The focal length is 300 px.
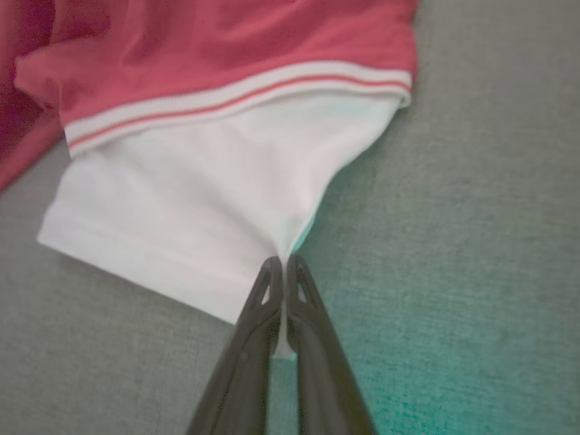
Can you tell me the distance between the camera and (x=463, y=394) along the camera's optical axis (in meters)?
0.091

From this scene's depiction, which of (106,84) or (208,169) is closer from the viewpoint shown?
(208,169)

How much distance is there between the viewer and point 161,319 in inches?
4.59

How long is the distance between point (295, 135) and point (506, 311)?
0.337 ft

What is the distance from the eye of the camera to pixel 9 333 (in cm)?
12.9

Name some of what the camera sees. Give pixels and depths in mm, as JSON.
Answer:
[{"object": "white sleeve", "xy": [208, 205], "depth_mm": 124}]

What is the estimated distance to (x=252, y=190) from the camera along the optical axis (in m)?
0.121

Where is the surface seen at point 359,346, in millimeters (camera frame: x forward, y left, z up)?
(101, -24, -45)

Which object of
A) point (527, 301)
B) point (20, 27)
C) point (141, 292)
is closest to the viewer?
point (527, 301)

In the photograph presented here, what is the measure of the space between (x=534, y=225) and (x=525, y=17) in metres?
0.115

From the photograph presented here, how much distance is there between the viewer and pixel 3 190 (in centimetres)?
16.3

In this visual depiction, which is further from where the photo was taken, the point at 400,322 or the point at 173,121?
the point at 173,121

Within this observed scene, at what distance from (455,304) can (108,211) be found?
147 millimetres

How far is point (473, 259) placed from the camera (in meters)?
0.107

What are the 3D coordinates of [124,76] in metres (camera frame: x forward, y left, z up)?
(0.157, 0.086, 0.074)

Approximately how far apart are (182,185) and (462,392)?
13.0 cm

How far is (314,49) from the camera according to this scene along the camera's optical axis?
14.4 cm

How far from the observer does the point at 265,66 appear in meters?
0.145
